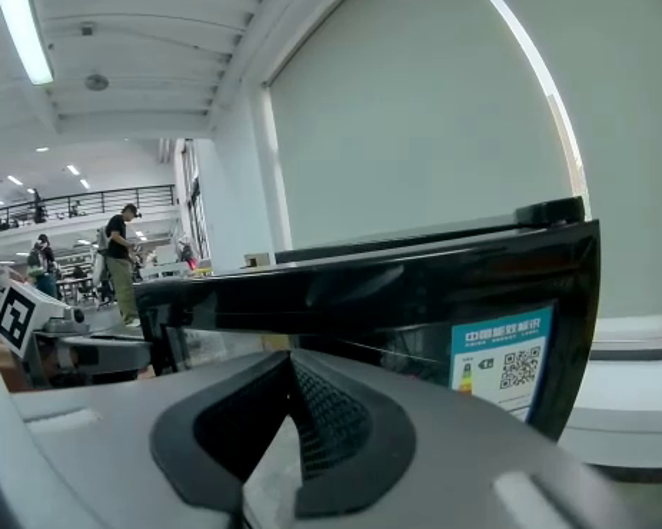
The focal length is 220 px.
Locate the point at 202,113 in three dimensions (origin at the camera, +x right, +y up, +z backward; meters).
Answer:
(-1.723, 2.105, -2.239)

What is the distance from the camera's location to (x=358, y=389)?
0.259 ft

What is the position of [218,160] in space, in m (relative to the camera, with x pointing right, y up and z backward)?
(-1.431, 1.344, -2.351)

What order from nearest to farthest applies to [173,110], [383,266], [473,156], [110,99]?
[383,266]
[473,156]
[110,99]
[173,110]

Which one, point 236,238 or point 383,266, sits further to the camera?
point 236,238

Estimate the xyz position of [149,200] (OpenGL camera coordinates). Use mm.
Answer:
(-3810, 1317, -3466)

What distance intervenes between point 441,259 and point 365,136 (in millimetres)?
1354

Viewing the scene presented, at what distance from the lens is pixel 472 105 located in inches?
30.96

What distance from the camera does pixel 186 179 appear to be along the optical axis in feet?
11.77

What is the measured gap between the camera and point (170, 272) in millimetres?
2449

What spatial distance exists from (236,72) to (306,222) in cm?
178.8

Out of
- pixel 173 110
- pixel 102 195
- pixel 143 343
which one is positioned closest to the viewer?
pixel 143 343

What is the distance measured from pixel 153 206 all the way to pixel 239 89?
3404mm

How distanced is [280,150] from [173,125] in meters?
1.79

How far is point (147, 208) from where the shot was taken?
3450 mm

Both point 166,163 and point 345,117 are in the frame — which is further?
point 166,163

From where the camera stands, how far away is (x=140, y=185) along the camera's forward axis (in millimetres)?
3306

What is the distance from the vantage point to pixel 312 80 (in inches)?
53.35

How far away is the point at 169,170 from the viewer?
3.63m

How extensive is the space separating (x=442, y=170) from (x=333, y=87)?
97.0 centimetres

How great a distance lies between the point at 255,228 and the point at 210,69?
1.88 metres

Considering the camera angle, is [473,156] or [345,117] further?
[345,117]

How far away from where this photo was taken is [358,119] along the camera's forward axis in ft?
3.98
